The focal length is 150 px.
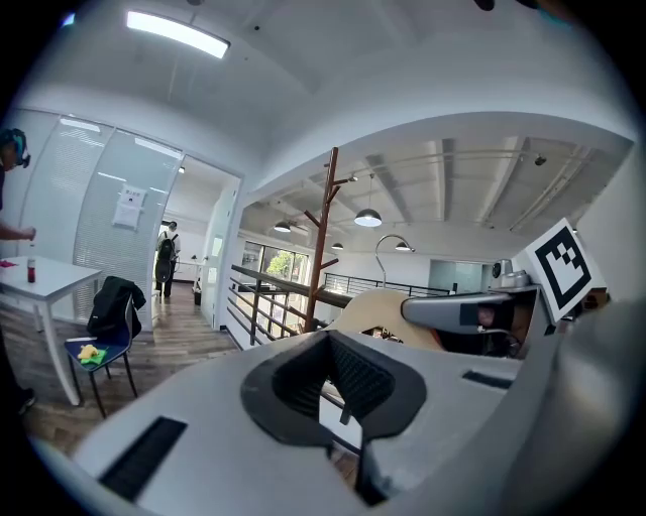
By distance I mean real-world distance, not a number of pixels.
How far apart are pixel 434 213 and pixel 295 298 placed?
25.020ft

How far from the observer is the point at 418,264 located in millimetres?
6017

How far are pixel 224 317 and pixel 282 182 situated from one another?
216.2cm

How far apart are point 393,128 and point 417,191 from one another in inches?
162.95

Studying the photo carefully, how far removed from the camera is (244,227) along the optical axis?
510.8 cm

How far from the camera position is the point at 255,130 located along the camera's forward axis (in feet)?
6.883

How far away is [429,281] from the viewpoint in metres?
5.853

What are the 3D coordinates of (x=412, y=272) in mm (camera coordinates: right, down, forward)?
(3801, 736, 6111)

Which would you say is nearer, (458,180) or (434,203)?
(458,180)

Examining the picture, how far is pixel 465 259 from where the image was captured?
4791 mm

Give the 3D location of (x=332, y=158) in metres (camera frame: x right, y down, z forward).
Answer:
(0.036, -0.467, 0.659)

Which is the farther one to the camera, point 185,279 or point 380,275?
point 380,275

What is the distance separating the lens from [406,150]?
105.80 inches

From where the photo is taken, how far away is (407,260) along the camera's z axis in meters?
6.325

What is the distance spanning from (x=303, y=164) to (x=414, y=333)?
1694 millimetres

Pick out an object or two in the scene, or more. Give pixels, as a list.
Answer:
- hanger (389, 307)

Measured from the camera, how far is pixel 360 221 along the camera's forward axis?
293.2cm

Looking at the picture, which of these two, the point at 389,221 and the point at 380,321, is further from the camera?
the point at 389,221
